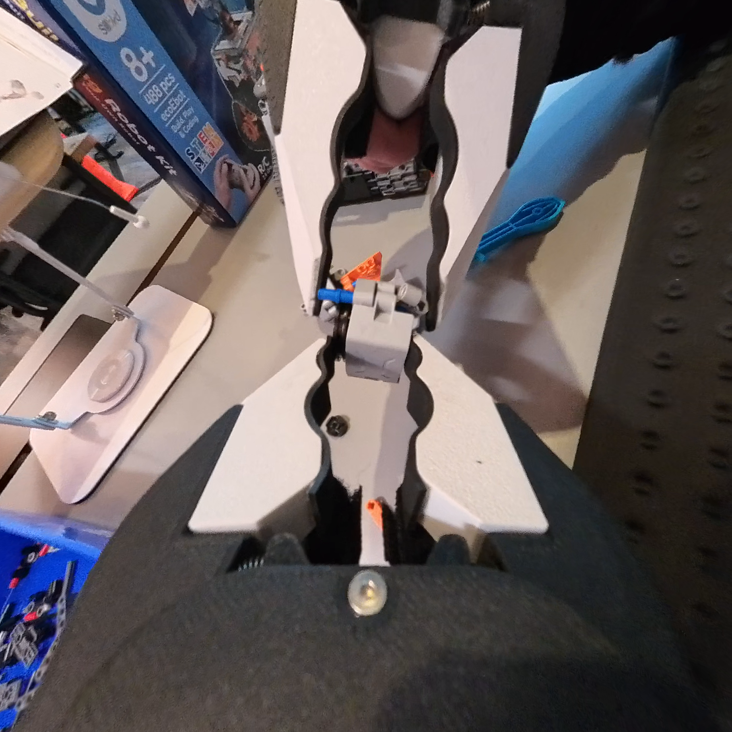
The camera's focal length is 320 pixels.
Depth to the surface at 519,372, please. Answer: about 8.0 inches
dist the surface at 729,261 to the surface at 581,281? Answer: about 2.6 inches
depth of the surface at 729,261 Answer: about 6.6 inches
